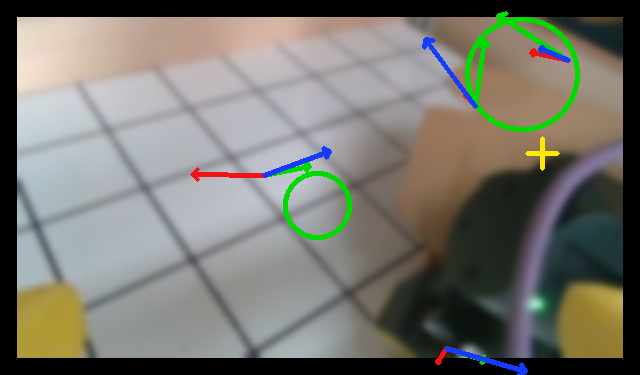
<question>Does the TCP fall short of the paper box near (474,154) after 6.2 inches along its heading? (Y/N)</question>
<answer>Y</answer>
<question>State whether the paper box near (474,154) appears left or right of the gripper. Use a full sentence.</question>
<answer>For alignment with the paper box near (474,154), the direction of travel is right.</answer>
